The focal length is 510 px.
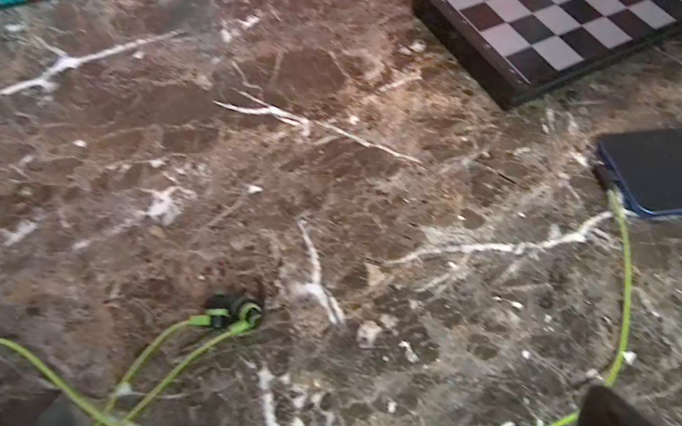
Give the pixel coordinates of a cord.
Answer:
(625, 268)

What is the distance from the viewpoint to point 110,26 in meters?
0.438

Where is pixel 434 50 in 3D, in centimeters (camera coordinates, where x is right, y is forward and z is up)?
(8.6, 46.6, 14.3)

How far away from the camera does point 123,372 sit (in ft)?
0.999

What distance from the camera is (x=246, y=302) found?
0.321 metres

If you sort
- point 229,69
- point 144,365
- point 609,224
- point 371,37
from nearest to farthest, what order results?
point 144,365 → point 609,224 → point 229,69 → point 371,37

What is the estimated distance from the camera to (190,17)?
1.486 feet

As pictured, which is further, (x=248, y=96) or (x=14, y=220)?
(x=248, y=96)

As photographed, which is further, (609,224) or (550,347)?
(609,224)

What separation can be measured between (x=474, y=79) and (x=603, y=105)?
114 millimetres

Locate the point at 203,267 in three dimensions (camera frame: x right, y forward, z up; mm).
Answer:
(-90, 340, -30)

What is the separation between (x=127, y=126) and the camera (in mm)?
387

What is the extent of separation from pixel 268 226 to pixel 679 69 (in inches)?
16.42

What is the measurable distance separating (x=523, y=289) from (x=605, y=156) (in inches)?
5.57

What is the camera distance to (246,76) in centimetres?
42.5

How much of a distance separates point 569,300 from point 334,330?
15.7cm

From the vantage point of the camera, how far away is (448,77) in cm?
45.1

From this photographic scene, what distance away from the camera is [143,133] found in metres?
0.385
